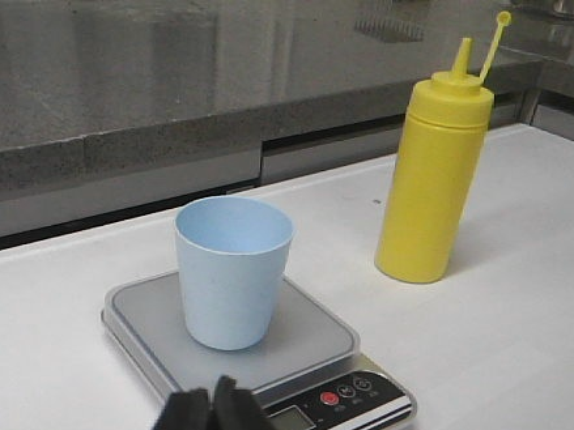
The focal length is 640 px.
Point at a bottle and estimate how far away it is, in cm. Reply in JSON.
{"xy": [447, 114], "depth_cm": 48.0}
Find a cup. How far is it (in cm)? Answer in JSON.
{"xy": [232, 238], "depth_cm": 44.5}
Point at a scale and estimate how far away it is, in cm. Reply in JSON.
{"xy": [340, 411], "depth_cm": 40.9}
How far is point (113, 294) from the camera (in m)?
0.48
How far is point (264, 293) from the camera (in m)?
0.40
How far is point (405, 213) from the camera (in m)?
0.54
